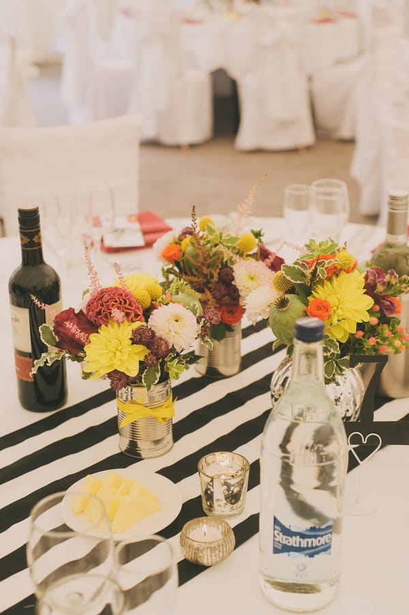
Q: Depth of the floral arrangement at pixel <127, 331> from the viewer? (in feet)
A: 5.2 feet
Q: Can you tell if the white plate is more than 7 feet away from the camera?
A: No
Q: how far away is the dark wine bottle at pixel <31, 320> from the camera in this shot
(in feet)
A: 5.7 feet
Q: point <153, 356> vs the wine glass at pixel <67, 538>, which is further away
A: Point <153, 356>
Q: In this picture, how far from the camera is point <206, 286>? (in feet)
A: 6.0 feet
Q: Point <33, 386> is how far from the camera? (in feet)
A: 5.9 feet
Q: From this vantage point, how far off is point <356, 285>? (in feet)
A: 5.3 feet
